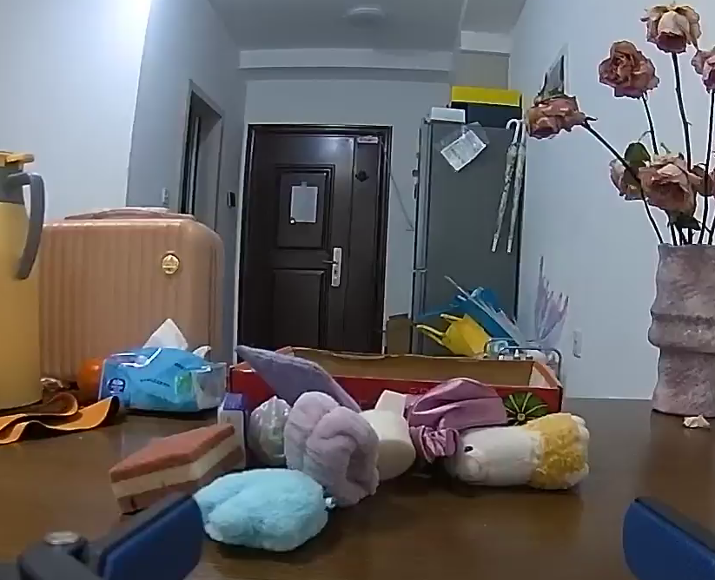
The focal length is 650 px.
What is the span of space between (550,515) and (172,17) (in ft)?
11.871

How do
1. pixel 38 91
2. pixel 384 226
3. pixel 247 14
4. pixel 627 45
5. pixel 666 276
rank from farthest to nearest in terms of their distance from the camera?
pixel 384 226
pixel 247 14
pixel 38 91
pixel 666 276
pixel 627 45

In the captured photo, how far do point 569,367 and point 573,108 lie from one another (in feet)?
5.490

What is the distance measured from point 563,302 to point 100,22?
269.3 centimetres

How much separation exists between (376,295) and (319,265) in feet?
1.708

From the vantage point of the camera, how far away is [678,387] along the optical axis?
804 millimetres

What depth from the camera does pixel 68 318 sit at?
0.843 m

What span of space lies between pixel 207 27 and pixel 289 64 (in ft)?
3.234

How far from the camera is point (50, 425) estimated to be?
2.036 feet

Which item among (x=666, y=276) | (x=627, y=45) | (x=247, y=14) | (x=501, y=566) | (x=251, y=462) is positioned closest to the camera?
(x=501, y=566)

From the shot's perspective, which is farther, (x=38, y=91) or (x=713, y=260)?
(x=38, y=91)

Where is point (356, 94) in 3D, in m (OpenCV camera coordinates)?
(-0.026, -1.604, 5.136)

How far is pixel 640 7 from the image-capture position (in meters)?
1.567

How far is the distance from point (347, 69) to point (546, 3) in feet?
7.704

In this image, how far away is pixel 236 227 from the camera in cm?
515.1

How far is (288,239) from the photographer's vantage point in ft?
17.102

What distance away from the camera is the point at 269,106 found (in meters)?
5.171

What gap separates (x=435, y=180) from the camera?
3400mm

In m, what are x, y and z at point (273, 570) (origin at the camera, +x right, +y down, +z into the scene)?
(-0.050, 0.157, 0.340)

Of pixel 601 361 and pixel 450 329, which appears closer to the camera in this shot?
pixel 601 361

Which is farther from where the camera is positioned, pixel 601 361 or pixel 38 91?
pixel 38 91

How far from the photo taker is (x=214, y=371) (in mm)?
765

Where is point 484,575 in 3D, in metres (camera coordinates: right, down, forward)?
(0.070, 0.162, 0.337)
